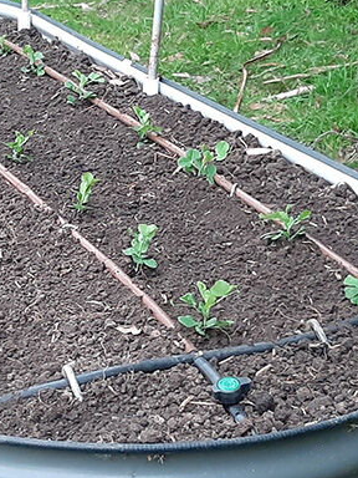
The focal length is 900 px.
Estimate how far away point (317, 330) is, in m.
2.049
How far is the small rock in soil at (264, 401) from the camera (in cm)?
178.8
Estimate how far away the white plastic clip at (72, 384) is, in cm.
186.5
